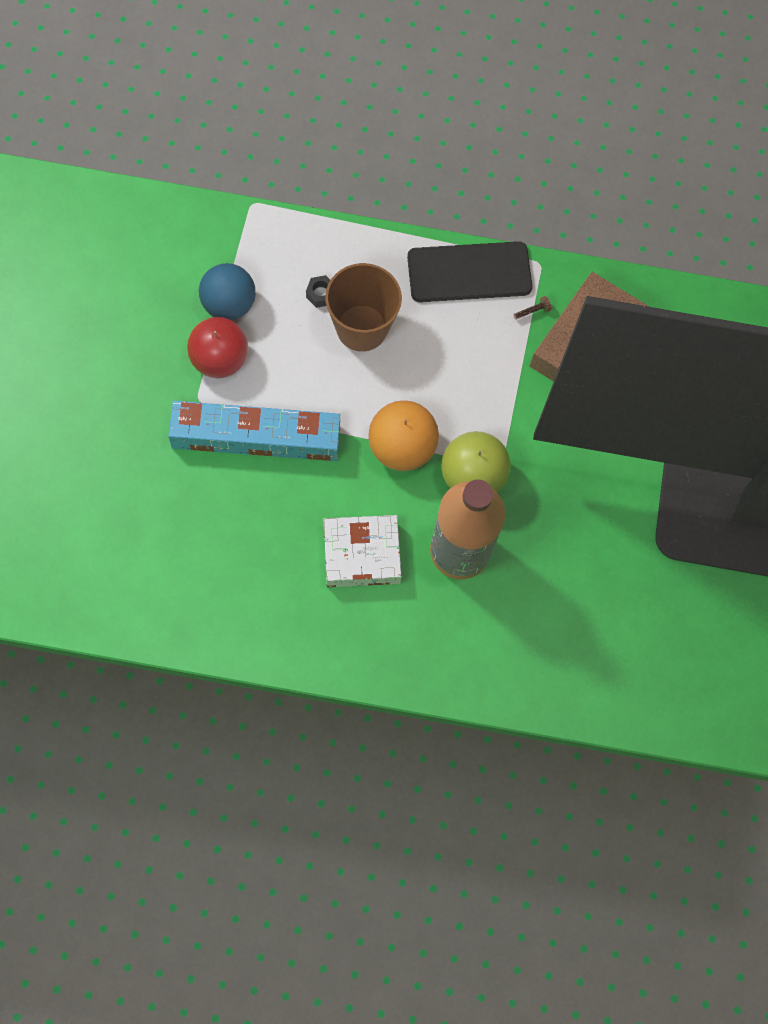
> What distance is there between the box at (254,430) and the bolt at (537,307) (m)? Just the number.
0.38
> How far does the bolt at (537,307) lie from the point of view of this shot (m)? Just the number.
1.71
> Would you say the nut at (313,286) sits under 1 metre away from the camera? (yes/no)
No
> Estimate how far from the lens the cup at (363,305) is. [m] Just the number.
1.71
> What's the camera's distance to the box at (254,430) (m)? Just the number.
1.62
